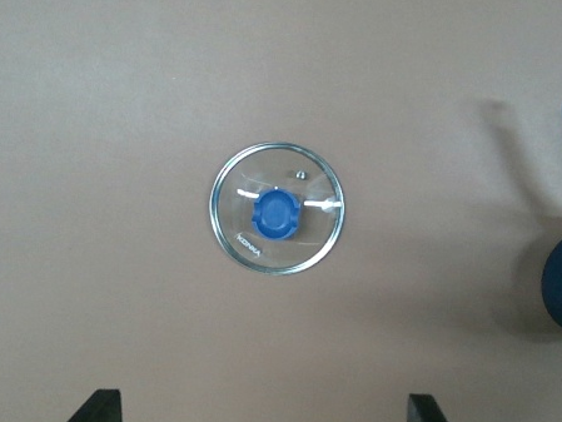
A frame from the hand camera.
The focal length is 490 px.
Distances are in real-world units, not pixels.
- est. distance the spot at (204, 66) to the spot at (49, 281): 13.7 inches.
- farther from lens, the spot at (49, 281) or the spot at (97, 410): The spot at (49, 281).
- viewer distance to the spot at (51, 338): 26.0 inches.
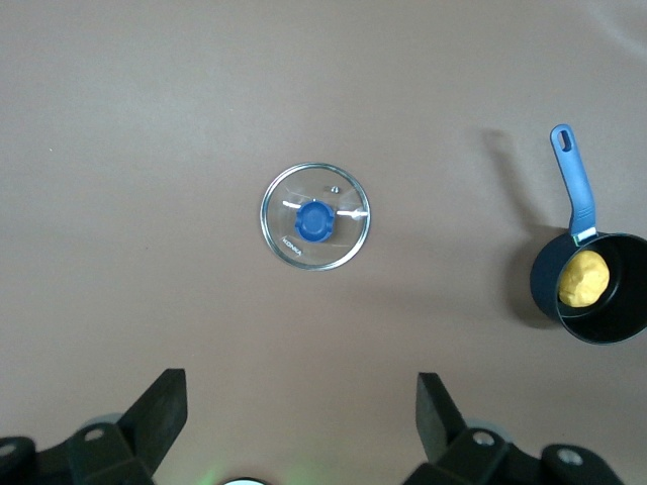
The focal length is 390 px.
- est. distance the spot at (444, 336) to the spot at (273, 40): 21.5 inches.
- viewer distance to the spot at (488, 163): 24.3 inches.
